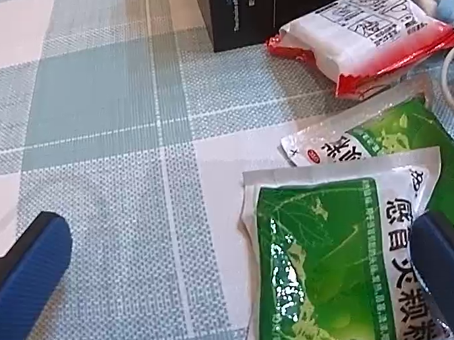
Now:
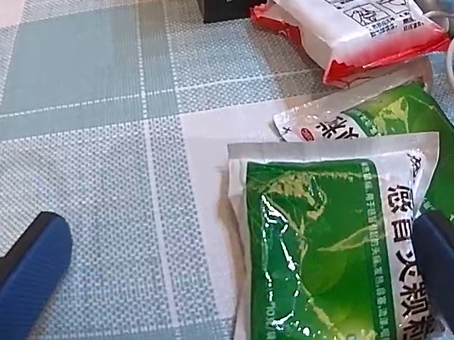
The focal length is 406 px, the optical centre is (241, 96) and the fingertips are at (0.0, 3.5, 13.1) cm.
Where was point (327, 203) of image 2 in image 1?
[329, 218]
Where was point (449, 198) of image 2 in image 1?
[451, 208]
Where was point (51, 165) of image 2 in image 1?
[74, 192]
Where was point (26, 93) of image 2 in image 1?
[49, 126]
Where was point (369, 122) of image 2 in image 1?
[371, 141]
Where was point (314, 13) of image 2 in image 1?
[320, 34]
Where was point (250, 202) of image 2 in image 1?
[260, 222]
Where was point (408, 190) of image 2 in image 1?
[406, 202]
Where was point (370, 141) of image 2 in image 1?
[373, 160]
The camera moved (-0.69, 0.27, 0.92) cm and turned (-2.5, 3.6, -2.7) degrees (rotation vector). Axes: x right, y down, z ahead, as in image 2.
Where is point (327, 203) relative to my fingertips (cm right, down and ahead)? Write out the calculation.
In image 1: (329, 218)
Lens distortion: small
Corrected for the turn = (329, 218) rotated by (2.5, -3.6, 2.7) degrees = (296, 201)
Disparity in x = 296 - 327 = -31 px
Pixels from centre = 296 - 241 = 55 px
Depth = (focal length * move right - pixels from centre * move ahead) / disparity = (406 * (-0.69) - 55 * 0.92) / (-31) = (-280.14 - 50.6) / (-31) = -330.74 / (-31) = 10.7 cm
Right of the camera: about 2.4 cm
Down from the camera: about 2.9 cm
From the fingertips = (right, down, depth) - fingertips = (2.4, 2.9, 10.7) - (0.0, 3.5, 13.1) = (2.4, -0.6, -2.4) cm
Between the fingers? maybe
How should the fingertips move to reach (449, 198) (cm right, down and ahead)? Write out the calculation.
In image 1: (451, 208)
Lens distortion: large, but it mostly cancels out here
Corrected for the turn = (451, 208) rotated by (2.5, -3.6, 2.7) degrees = (413, 195)
Disparity in x = 413 - 449 = -36 px
Pixels from centre = 413 - 241 = 172 px
Depth = (focal length * move right - pixels from centre * move ahead) / disparity = (406 * (-0.69) - 172 * 0.92) / (-36) = (-280.14 - 158.24) / (-36) = -438.38 / (-36) = 12.2 cm
Right of the camera: about 7.1 cm
Down from the camera: about 3.4 cm
From the fingertips = (right, down, depth) - fingertips = (7.1, 3.4, 12.2) - (0.0, 3.5, 13.1) = (7.1, -0.1, -0.9) cm
Between the fingers? no
